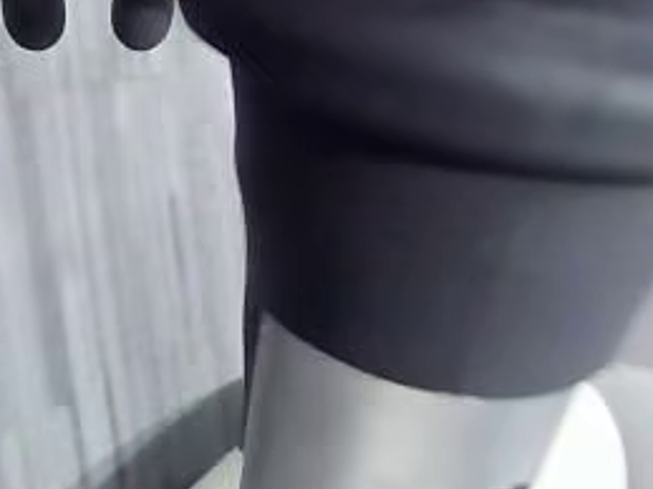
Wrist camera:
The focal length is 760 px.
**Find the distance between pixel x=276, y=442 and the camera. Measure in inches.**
Depth: 3.2 inches.

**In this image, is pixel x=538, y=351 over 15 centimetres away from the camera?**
nope

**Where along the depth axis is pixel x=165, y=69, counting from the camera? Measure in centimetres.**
Its depth is about 81.7 centimetres.

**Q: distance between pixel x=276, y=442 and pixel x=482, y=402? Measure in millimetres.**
My estimate is 21 millimetres.

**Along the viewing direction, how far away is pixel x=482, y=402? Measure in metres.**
Pixel x=482, y=402 sits about 0.073 metres away.

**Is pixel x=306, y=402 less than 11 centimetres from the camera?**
yep

